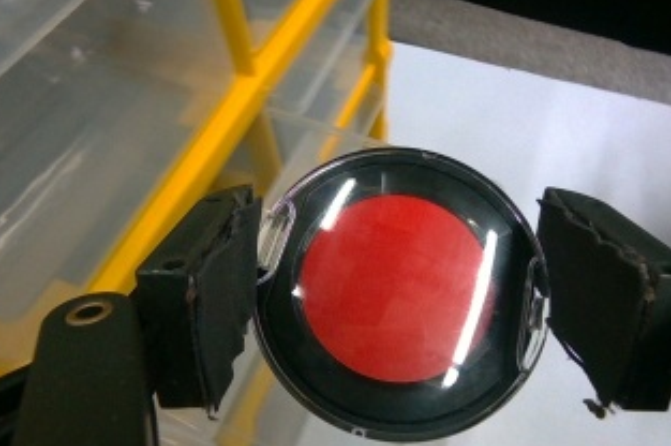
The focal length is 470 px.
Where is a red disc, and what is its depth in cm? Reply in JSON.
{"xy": [386, 284], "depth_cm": 8.1}
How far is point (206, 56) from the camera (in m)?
0.151
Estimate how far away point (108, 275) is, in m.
0.131
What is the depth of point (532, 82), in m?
0.457
